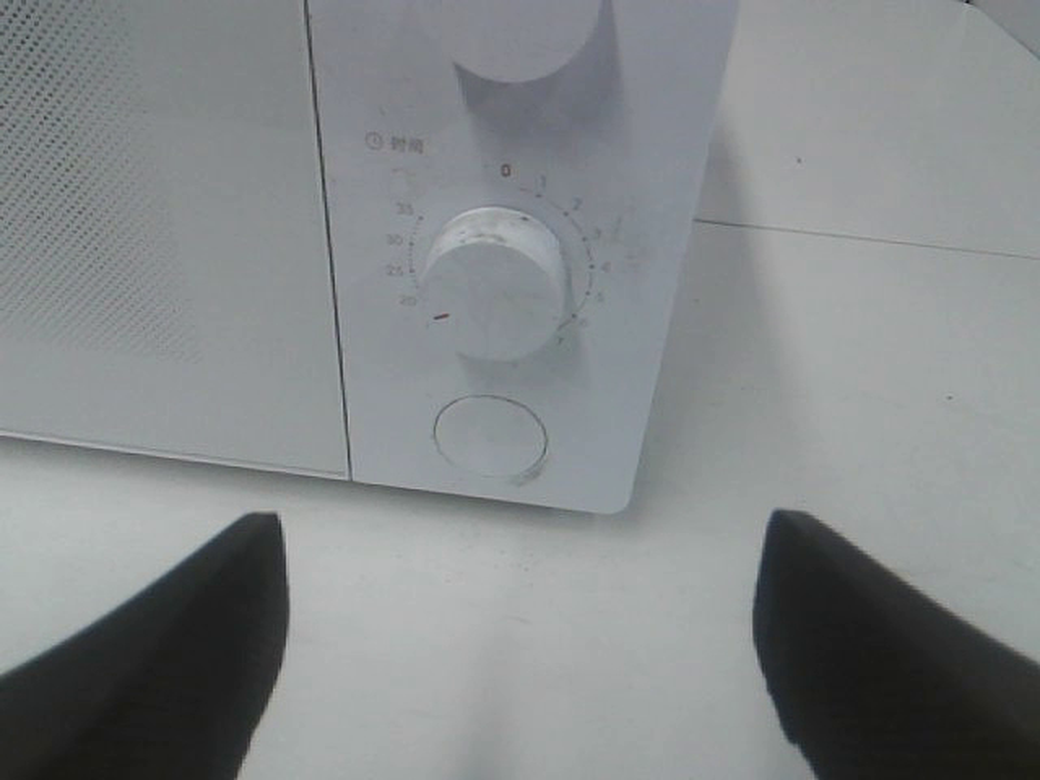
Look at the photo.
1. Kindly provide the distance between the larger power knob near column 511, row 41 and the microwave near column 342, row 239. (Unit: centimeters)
The distance is about 7.7 centimeters.
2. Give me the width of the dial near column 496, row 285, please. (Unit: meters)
roughly 0.037 meters
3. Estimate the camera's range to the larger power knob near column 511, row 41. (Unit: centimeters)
About 16.4 centimeters.
